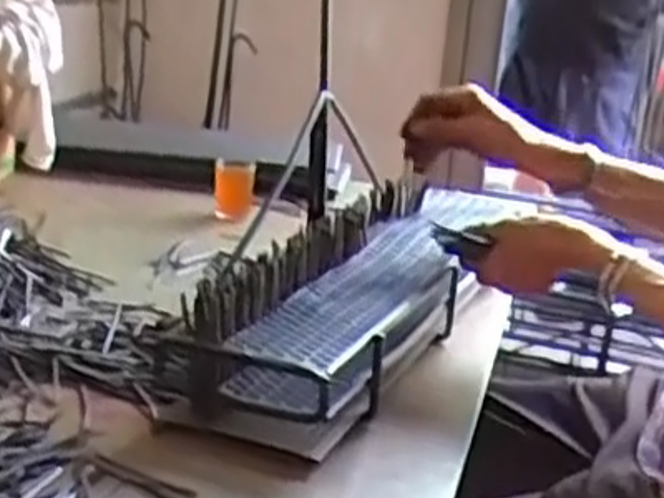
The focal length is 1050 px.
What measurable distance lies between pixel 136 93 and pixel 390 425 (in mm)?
1700

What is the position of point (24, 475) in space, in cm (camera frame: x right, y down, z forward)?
(-22.1, 16.3, 73.9)

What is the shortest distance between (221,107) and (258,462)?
5.278ft

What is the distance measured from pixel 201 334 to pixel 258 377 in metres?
0.056

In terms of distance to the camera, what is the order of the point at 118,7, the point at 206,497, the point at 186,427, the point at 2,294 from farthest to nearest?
the point at 118,7 > the point at 2,294 > the point at 186,427 > the point at 206,497

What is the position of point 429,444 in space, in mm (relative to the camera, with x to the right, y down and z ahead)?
(79, 159, 860)

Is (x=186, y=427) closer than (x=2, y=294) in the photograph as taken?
Yes

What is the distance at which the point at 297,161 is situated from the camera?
4.481 feet

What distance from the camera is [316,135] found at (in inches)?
43.36

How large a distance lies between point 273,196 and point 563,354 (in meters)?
1.395

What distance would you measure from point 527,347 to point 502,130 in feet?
5.326

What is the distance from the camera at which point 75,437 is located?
0.800 m

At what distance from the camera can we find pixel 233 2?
2.095 m

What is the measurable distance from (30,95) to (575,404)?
869 millimetres

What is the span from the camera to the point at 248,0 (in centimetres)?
202.4

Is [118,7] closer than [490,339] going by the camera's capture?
No

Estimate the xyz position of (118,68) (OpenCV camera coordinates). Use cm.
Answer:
(-49.2, -41.6, 239.1)

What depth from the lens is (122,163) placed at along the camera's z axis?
1.575 meters

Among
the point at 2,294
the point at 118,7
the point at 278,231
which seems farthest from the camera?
the point at 118,7

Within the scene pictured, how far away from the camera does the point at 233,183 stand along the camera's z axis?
4.802 feet

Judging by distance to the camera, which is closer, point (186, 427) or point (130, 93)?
point (186, 427)

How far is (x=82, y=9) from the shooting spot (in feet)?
7.712

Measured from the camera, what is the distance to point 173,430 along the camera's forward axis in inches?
32.67
